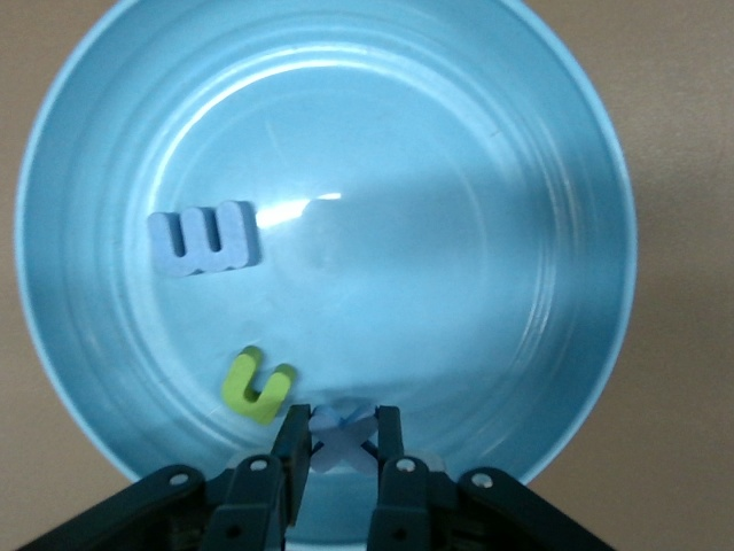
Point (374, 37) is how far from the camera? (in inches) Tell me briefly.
Somewhere near 5.7 inches.
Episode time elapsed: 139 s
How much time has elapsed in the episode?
The elapsed time is 139 seconds.
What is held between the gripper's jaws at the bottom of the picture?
A pale-blue X-shaped piece
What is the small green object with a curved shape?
A toy letter
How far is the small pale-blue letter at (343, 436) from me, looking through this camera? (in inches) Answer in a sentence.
I'd estimate 5.8 inches.
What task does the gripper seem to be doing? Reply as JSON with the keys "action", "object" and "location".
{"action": "picking up or placing", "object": "foam letter", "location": "round container"}
